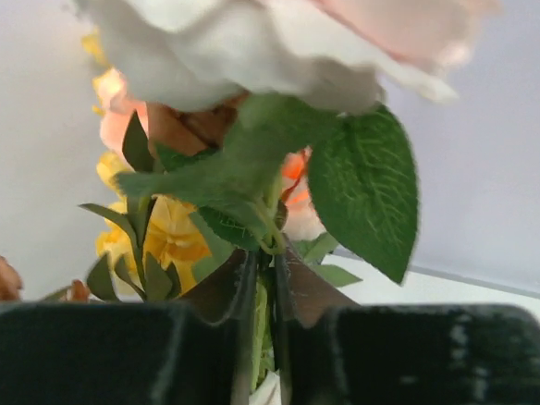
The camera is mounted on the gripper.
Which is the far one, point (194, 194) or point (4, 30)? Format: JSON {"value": "point (4, 30)"}
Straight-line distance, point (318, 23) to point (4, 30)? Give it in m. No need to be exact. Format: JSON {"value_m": 0.25}
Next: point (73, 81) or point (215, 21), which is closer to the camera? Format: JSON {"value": "point (215, 21)"}
